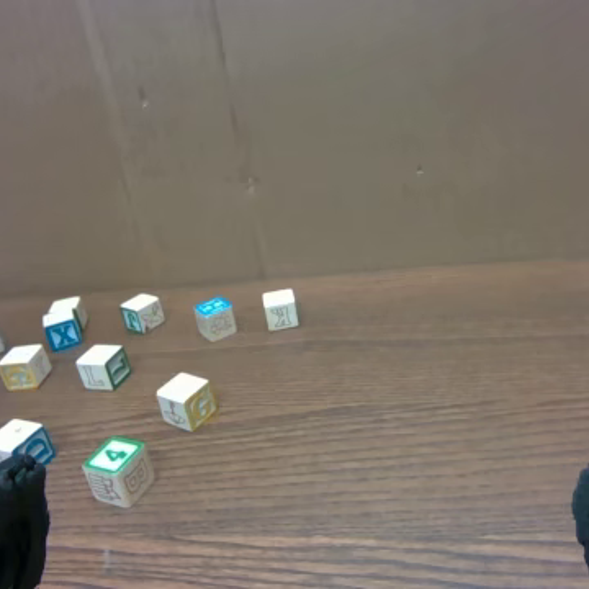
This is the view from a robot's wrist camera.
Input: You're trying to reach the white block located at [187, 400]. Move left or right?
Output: Left
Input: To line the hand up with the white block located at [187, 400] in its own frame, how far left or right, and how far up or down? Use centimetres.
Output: Left: 10.2 cm / down: 16.6 cm
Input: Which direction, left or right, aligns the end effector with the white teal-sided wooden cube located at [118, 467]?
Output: Left
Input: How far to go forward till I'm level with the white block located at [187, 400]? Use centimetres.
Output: 25.4 cm
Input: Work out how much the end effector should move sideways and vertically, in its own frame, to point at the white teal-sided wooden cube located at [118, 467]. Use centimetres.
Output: Left: 13.0 cm / down: 16.8 cm
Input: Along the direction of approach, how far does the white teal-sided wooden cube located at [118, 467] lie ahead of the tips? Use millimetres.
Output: 186 mm
